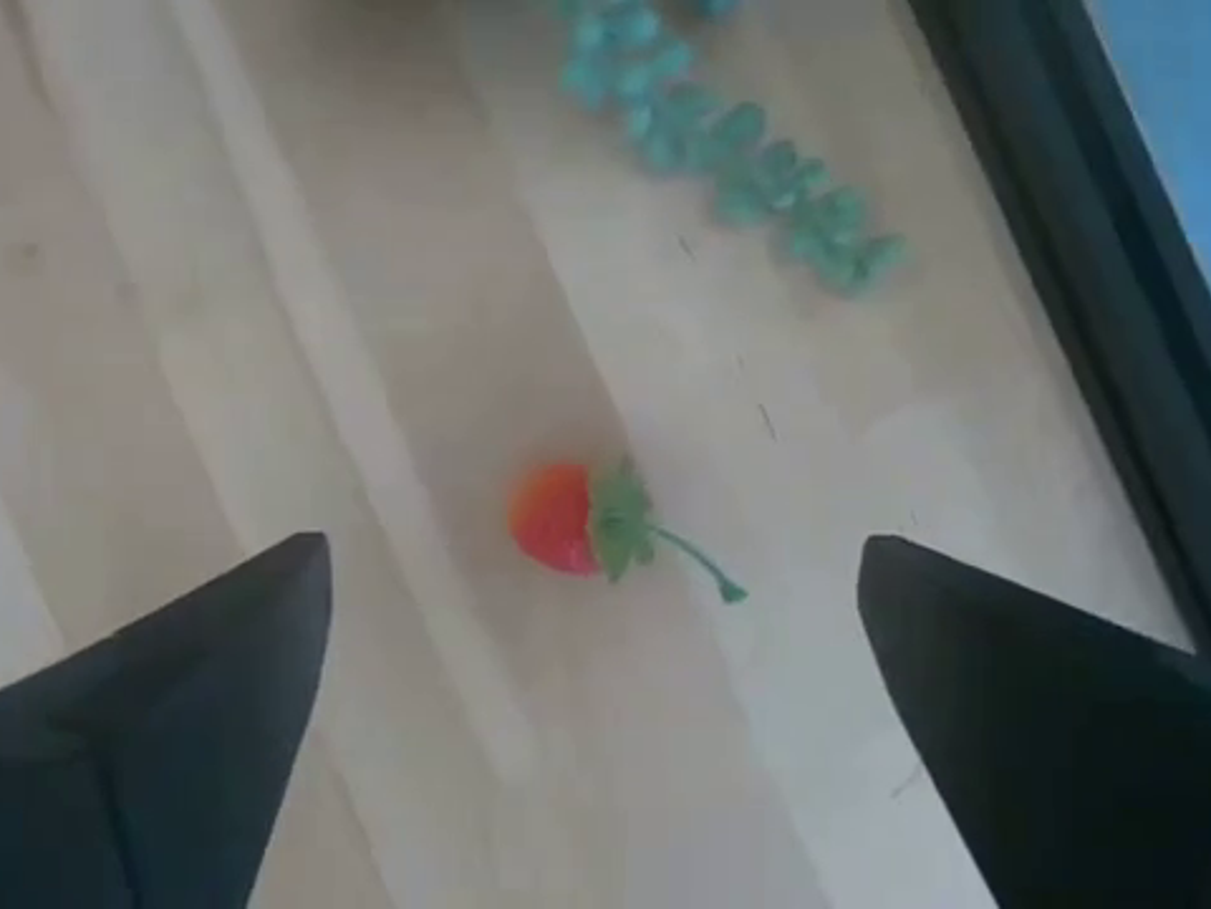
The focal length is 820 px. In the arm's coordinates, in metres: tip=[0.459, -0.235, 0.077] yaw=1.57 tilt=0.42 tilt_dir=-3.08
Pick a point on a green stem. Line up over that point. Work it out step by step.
Green stem: pixel (735, 594)
Going straight down, the gripper lands at: (560, 560)
Error right in the picture ≈ 0.041 m
Error up in the picture ≈ -0.008 m
Picture right, in the arm's axes = (cos(yaw), sin(yaw)) = (cos(1.57), sin(1.57)) = (0.001, 1.000)
Picture up, in the arm's axes = (-sin(yaw), cos(yaw)) = (-1.000, 0.001)
Move = error right × picture right + error up × picture up = 0.041 × (0.001, 1.000) + (-0.008) × (-1.000, 0.001) = (0.008, 0.041) m
New position = tip + move = (0.459, -0.235) + (0.008, 0.041) = (0.467, -0.194) m
Length of the move = √(0.008² + 0.041²) = 0.042 m
Lined up before the move (within 0.02 m)? 0.042 ≥ 0.02, so no
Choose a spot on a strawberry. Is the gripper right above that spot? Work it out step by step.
Strawberry: pixel (584, 526)
Going straight down, the gripper lands at: (560, 560)
Error right in the picture ≈ 0.006 m
Error up in the picture ≈ 0.008 m
Picture right, in the arm's axes = (cos(yaw), sin(yaw)) = (cos(1.57), sin(1.57)) = (0.001, 1.000)
Picture up, in the arm's axes = (-sin(yaw), cos(yaw)) = (-1.000, 0.001)
Move = error right × picture right + error up × picture up = 0.006 × (0.001, 1.000) + 0.008 × (-1.000, 0.001) = (-0.008, 0.006) m
New position = tip + move = (0.459, -0.235) + (-0.008, 0.006) = (0.451, -0.229) m
Length of the move = √((-0.008)² + 0.006²) = 0.010 m
Lined up (within 0.02 m)? 0.010 < 0.02, so yes
